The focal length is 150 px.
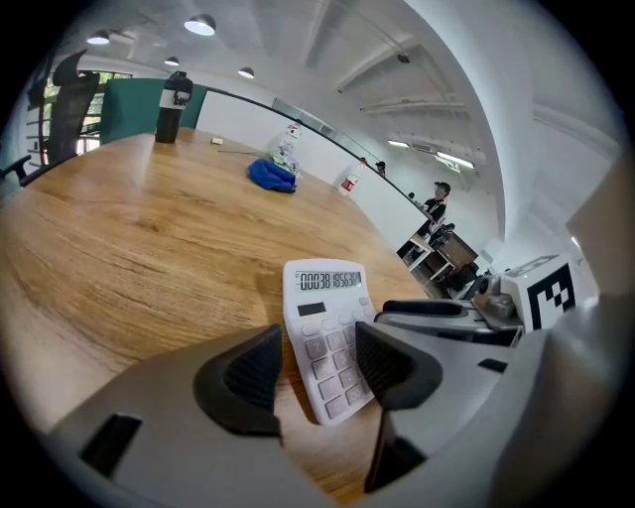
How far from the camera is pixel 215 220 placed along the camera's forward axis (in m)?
0.181

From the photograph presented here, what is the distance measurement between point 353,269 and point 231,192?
0.835 ft

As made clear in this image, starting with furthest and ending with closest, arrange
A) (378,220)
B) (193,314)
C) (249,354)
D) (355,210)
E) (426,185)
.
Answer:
(426,185)
(378,220)
(355,210)
(193,314)
(249,354)

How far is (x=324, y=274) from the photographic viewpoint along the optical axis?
0.511 feet

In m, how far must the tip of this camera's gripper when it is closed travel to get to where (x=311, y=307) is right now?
0.026

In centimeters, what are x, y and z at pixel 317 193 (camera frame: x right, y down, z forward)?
(0.2, -21.2, 52.5)

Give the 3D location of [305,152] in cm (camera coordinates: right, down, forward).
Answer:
(-5.9, -52.1, 69.4)

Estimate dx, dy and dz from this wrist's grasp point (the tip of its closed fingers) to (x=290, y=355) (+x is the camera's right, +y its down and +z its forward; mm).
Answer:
(-31, 38, 5)

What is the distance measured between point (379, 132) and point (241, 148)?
6161mm

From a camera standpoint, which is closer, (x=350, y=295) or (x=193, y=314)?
(x=193, y=314)

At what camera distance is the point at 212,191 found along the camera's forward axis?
0.221m

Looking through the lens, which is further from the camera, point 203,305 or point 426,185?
point 426,185

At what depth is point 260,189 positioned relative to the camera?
32.2 cm

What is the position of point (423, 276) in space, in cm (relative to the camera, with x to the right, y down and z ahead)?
(256.1, 58.9, 311.7)

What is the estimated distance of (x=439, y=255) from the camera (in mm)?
3335

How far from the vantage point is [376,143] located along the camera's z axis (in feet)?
15.374

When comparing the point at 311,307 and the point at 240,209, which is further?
the point at 240,209

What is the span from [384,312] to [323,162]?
823 mm

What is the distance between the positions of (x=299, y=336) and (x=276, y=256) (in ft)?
0.370

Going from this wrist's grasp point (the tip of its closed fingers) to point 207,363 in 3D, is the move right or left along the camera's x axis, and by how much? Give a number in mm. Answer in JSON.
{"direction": "left", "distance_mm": 48}

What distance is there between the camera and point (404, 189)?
4304 mm

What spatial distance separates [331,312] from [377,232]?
51.4 cm

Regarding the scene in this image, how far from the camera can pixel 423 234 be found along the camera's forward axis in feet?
6.989

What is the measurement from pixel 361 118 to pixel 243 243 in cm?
629.3

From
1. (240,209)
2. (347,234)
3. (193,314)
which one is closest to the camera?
(193,314)

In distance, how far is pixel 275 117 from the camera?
0.552 m

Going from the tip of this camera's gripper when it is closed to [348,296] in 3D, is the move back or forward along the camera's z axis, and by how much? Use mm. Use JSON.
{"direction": "forward", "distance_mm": 55}
